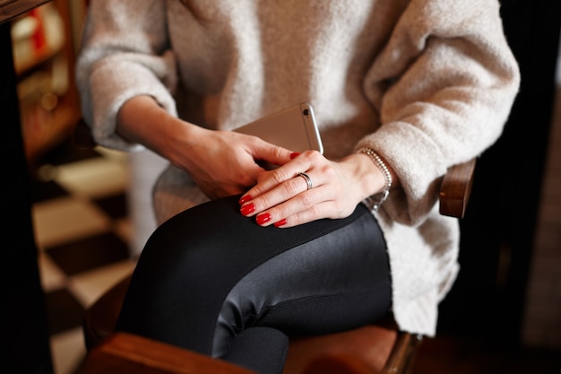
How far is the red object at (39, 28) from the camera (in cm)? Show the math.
Opposite edges: (34, 9), (40, 54)
Actual size ≈ 19.4 cm
Size in pixels = √((40 − 34)² + (54 − 9)²) = 45 px
Focal length ≈ 670 px
Distance = focal length × actual size ÷ size in pixels = 670 × 19.4 ÷ 45 = 288.8 cm
